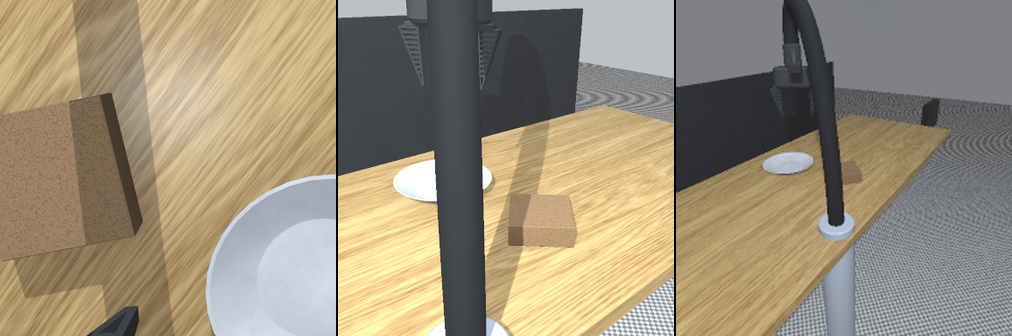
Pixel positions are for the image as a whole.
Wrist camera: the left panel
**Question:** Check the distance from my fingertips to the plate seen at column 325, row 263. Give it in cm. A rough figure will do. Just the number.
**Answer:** 23

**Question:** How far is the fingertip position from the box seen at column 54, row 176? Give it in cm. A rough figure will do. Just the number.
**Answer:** 22

